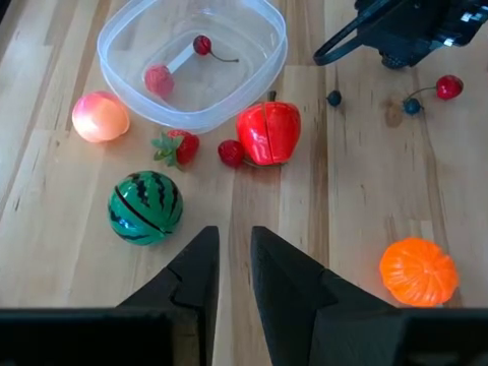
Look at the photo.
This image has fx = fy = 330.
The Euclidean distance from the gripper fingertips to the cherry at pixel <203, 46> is 30.7 centimetres.
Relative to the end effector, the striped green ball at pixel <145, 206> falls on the left.
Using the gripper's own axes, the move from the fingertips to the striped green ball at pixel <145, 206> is 6.0 centimetres left, 4.5 centimetres down and 13.3 centimetres forward.
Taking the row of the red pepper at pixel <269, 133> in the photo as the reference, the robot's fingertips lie below it.
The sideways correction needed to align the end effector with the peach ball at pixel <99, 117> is 11.6 centimetres left.
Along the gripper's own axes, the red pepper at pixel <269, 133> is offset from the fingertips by 3.9 centimetres right, 0.1 centimetres up and 18.4 centimetres forward.
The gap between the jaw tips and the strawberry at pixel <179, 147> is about 20.7 centimetres.
